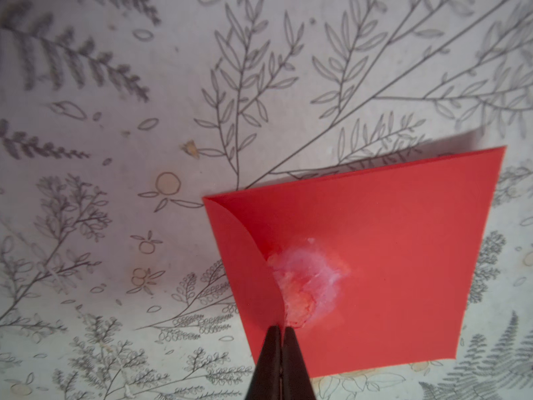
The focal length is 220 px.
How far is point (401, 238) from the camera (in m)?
0.093
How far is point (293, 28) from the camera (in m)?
0.064
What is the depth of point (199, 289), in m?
0.096
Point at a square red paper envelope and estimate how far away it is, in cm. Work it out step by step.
Pixel: (360, 245)
Endpoints: (233, 293), (477, 252)
Size in the image = sqrt((477 - 233)**2 + (293 - 252)**2) = 247 px
Actual size ~ 11.0 cm
Distance from the camera = focal length * actual size / size in the image = 220 * 11.0 / 247 = 9.8 cm
